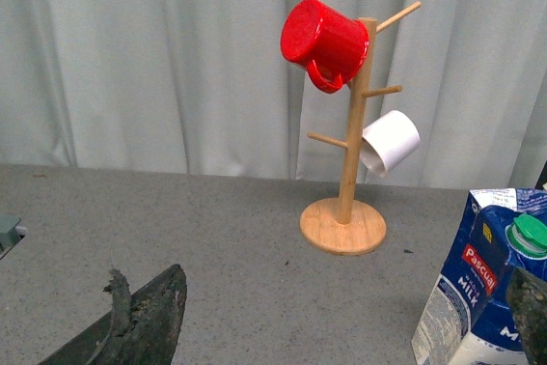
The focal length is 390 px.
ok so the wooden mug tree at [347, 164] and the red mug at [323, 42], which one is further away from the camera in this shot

the wooden mug tree

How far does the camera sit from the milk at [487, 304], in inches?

11.0 inches

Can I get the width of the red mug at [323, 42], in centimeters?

9.3 centimeters

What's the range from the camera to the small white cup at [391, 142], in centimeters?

49.6 centimeters

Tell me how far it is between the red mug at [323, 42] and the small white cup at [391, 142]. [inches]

6.7 inches

